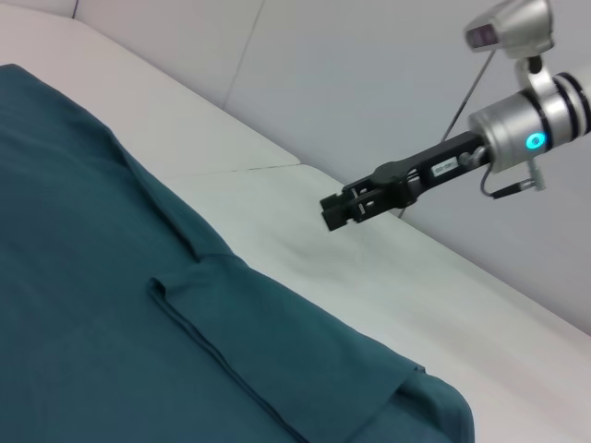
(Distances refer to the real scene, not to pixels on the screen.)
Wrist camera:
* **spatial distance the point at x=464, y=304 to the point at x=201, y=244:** 35.4 centimetres
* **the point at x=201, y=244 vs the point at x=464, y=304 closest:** the point at x=201, y=244
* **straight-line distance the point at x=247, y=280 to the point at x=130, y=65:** 68.1 centimetres
